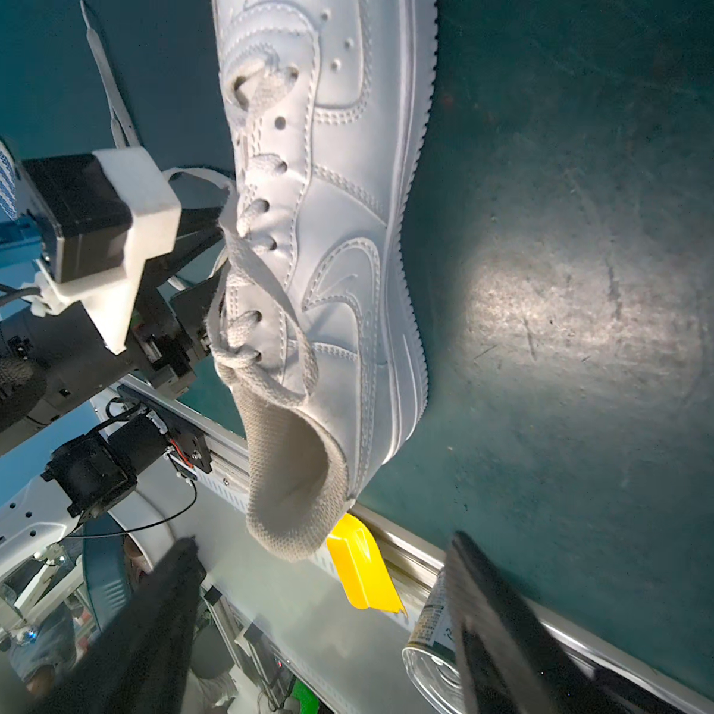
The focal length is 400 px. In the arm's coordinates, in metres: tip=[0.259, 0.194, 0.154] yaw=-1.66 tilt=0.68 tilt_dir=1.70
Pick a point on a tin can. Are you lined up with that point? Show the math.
Tin can: pixel (431, 655)
Going straight down, the gripper lands at: (500, 294)
Offset right in the image ~ 0.029 m (measured in the arm's xy plane; from this camera angle, the point appears left of the landing spot)
Offset up in the image ~ -0.215 m
Image right, in the arm's axes = (cos(yaw), sin(yaw)) = (cos(-1.66), sin(-1.66)) = (-0.089, -0.996)
Image up, in the arm's axes = (-sin(yaw), cos(yaw)) = (0.996, -0.089)
Move = offset right * image right + offset up * image up = 0.029 * (-0.089, -0.996) + (-0.215) * (0.996, -0.089) = (-0.217, -0.010) m
Target = tip + move = (0.259, 0.194) + (-0.217, -0.010) = (0.042, 0.184) m
Distance to move = sqrt((-0.217)**2 + (-0.010)**2) = 0.217 m
Lined up (within 0.02 m)? 0.217 >= 0.02, so no
